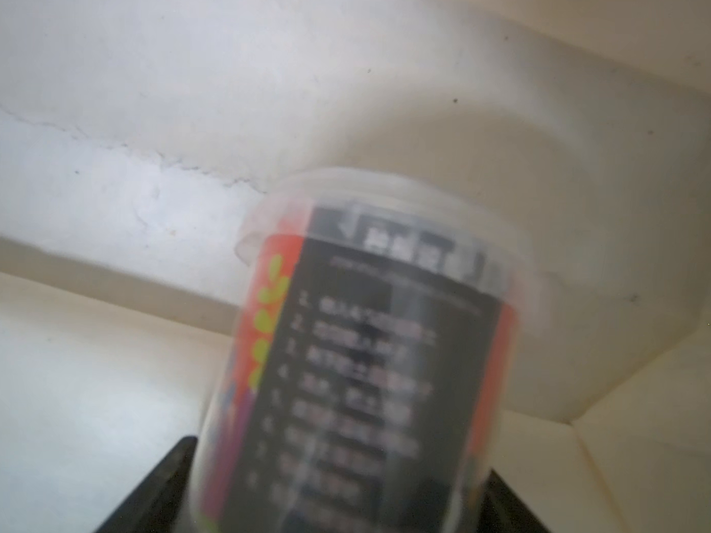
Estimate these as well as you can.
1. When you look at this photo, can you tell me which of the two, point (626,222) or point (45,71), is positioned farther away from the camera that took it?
point (626,222)
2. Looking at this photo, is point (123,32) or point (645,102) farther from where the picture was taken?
point (645,102)
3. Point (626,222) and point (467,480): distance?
approx. 10.0 centimeters
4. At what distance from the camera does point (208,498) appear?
approx. 6.8 centimeters
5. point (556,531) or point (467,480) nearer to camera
point (467,480)
